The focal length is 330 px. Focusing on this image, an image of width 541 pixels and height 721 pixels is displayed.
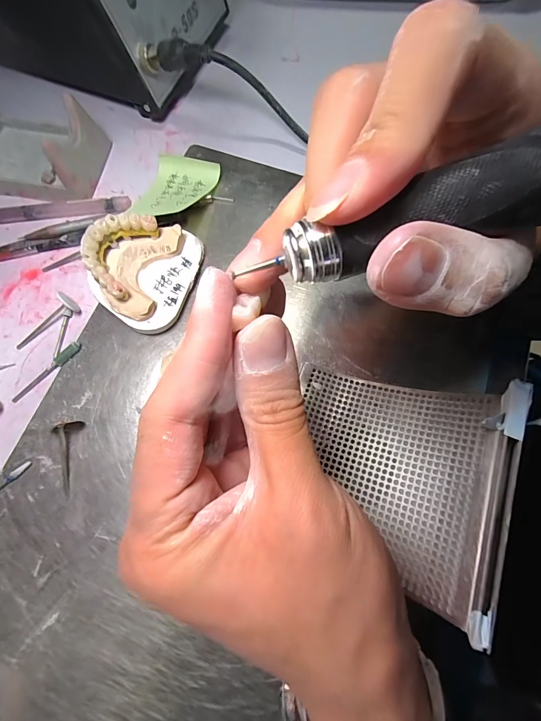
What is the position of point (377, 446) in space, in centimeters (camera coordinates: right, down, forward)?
(6.0, 4.8, 18.6)

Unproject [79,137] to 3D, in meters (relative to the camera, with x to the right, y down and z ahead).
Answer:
(-0.141, -0.165, 0.244)

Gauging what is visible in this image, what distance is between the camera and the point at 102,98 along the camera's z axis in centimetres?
29.0

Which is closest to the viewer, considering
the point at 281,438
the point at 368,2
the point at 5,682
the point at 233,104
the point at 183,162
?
the point at 281,438

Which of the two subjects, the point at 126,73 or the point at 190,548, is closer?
the point at 190,548

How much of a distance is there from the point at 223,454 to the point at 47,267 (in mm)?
217

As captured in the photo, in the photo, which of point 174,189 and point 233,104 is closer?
point 174,189

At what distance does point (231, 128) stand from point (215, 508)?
1.008 ft

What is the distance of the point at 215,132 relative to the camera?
0.932 ft

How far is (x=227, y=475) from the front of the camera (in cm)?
11.8

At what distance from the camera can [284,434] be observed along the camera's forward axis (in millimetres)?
98

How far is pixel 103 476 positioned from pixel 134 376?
0.064m

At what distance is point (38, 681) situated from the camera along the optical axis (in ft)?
0.563

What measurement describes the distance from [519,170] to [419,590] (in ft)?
0.529

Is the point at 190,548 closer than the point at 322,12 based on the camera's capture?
Yes

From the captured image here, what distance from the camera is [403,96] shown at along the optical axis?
0.073 m

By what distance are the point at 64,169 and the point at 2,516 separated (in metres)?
0.231

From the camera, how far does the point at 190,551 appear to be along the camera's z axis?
0.091 m

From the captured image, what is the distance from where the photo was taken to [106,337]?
227 mm

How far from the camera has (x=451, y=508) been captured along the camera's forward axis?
5.94 inches

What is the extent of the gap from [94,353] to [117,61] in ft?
0.710

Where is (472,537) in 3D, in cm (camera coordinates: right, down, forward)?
(8.5, 7.4, 14.0)

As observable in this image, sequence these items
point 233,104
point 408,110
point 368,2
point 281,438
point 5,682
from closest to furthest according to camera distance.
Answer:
point 408,110 → point 281,438 → point 5,682 → point 233,104 → point 368,2
